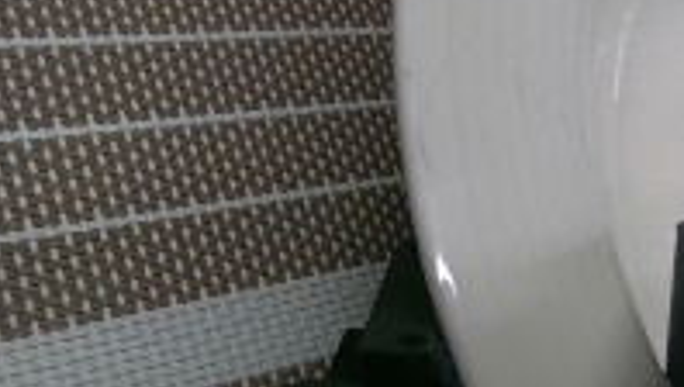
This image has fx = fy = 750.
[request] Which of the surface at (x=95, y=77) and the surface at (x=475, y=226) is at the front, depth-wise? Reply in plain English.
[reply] That would be the surface at (x=475, y=226).
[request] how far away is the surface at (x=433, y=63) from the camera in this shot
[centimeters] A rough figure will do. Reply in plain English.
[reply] I'd say 8 cm.
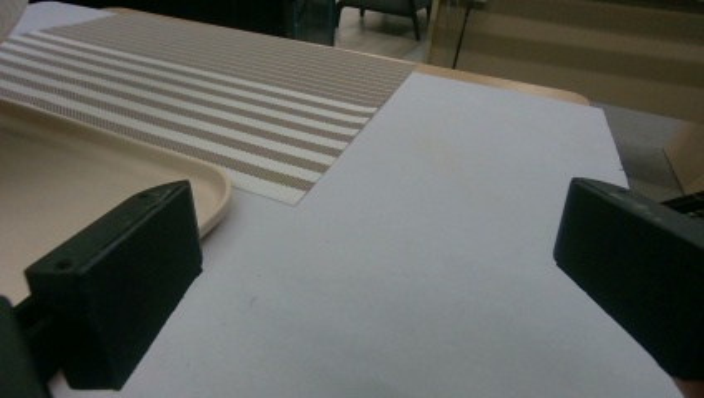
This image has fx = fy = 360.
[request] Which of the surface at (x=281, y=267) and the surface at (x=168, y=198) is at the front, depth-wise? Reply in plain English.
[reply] That would be the surface at (x=168, y=198).
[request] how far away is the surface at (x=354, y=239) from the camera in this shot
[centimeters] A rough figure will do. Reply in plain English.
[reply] I'd say 20 cm.
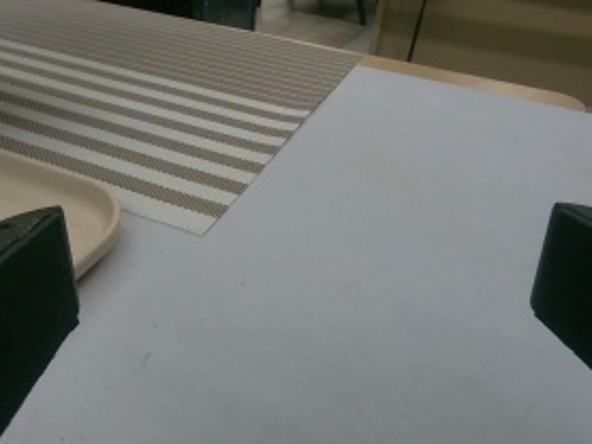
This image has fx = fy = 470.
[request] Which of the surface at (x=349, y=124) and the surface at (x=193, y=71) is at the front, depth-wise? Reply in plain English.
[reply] That would be the surface at (x=349, y=124).
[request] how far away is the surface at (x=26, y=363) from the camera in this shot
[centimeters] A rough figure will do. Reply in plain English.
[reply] I'd say 7 cm.
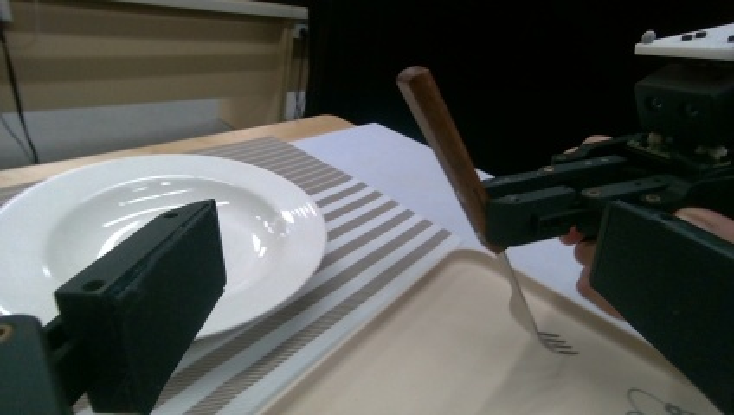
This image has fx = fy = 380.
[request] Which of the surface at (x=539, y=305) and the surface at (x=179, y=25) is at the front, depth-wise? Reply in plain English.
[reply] That would be the surface at (x=539, y=305).
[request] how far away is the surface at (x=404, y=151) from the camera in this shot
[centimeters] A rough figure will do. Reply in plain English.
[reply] I'd say 57 cm.
